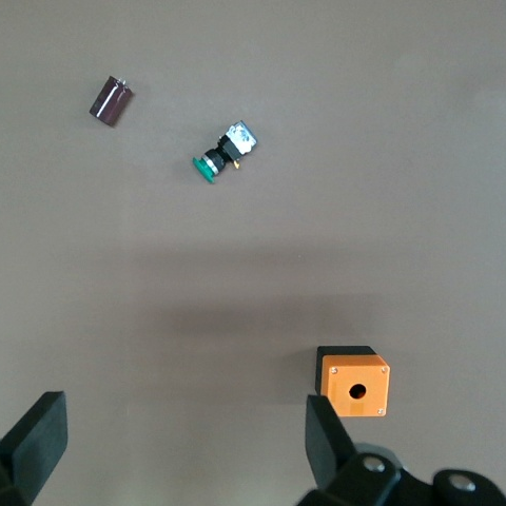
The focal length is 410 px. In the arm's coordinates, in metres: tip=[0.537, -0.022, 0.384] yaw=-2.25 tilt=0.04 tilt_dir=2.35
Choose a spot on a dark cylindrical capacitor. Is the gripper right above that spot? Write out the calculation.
Dark cylindrical capacitor: pixel (114, 97)
Spot straight below the gripper: (207, 253)
Offset right in the picture ~ -0.108 m
Offset up in the picture ~ 0.196 m
Picture right, in the arm's axes = (cos(yaw), sin(yaw)) = (cos(-2.25), sin(-2.25)) = (-0.628, -0.778)
Picture up, in the arm's axes = (-sin(yaw), cos(yaw)) = (0.778, -0.628)
Move = offset right * picture right + offset up * picture up = -0.108 * (-0.628, -0.778) + 0.196 * (0.778, -0.628) = (0.220, -0.039) m
New position = tip + move = (0.537, -0.022) + (0.220, -0.039) = (0.757, -0.061) m
Distance to move = sqrt(0.220**2 + (-0.039)**2) = 0.223 m
Lined up (within 0.02 m)? 0.223 >= 0.02, so no
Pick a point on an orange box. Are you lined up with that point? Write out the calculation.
Orange box: pixel (353, 374)
Spot straight below the gripper: (207, 253)
Offset right in the picture ~ 0.184 m
Offset up in the picture ~ -0.148 m
Picture right, in the arm's axes = (cos(yaw), sin(yaw)) = (cos(-2.25), sin(-2.25)) = (-0.628, -0.778)
Picture up, in the arm's axes = (-sin(yaw), cos(yaw)) = (0.778, -0.628)
Move = offset right * picture right + offset up * picture up = 0.184 * (-0.628, -0.778) + (-0.148) * (0.778, -0.628) = (-0.231, -0.050) m
New position = tip + move = (0.537, -0.022) + (-0.231, -0.050) = (0.306, -0.072) m
Distance to move = sqrt((-0.231)**2 + (-0.050)**2) = 0.236 m
Lined up (within 0.02 m)? 0.236 >= 0.02, so no
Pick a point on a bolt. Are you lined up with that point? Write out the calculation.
Bolt: pixel (461, 482)
Spot straight below the gripper: (207, 253)
Offset right in the picture ~ 0.068 m
Offset up in the picture ~ 0.016 m, after correcting for the viewing angle (in raw pixels, the point is below the landing spot)
Picture right, in the arm's axes = (cos(yaw), sin(yaw)) = (cos(-2.25), sin(-2.25)) = (-0.628, -0.778)
Picture up, in the arm's axes = (-sin(yaw), cos(yaw)) = (0.778, -0.628)
Move = offset right * picture right + offset up * picture up = 0.068 * (-0.628, -0.778) + 0.016 * (0.778, -0.628) = (-0.030, -0.063) m
New position = tip + move = (0.537, -0.022) + (-0.030, -0.063) = (0.507, -0.085) m
Distance to move = sqrt((-0.030)**2 + (-0.063)**2) = 0.070 m
Lined up (within 0.02 m)? 0.070 >= 0.02, so no
